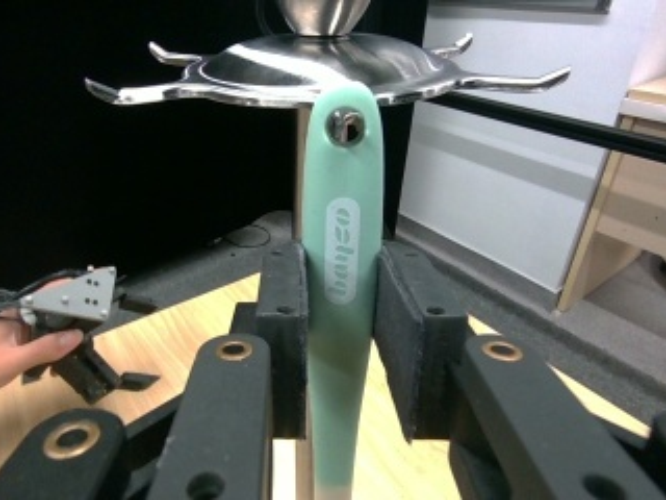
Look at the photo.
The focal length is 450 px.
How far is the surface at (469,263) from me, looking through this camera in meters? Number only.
1.78

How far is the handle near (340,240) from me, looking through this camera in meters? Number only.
0.10

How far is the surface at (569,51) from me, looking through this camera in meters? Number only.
1.32

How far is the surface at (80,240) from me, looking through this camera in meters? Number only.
1.43

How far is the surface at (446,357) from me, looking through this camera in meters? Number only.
0.08

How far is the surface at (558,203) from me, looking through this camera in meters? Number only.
1.45

